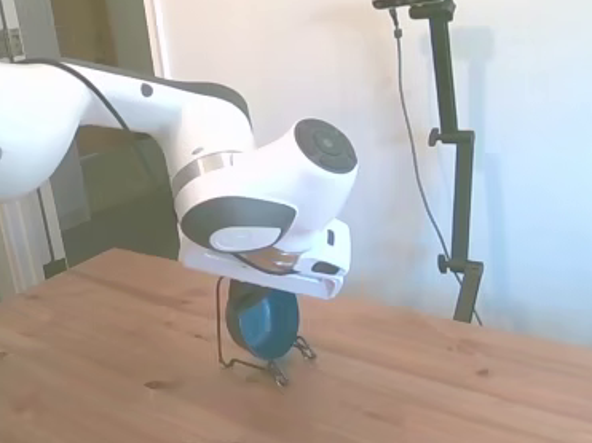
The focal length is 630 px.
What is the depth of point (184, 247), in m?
0.737
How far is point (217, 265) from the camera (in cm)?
75.0
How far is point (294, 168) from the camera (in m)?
0.575
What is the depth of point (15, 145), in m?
0.448
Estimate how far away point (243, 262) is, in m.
0.741
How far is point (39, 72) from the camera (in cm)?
49.6
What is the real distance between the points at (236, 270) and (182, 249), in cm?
7.0
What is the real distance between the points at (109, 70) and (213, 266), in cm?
28.5
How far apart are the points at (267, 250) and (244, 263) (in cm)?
7.6
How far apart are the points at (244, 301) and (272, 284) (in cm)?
7.2
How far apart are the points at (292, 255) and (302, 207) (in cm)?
8.7
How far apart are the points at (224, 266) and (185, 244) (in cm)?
5.6
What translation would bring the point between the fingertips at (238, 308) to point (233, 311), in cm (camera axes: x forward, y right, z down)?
-1.4, -0.7, 0.1
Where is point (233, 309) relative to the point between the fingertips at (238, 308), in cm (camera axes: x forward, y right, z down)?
-1.7, -0.7, -0.1
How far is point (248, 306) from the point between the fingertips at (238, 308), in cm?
3.2
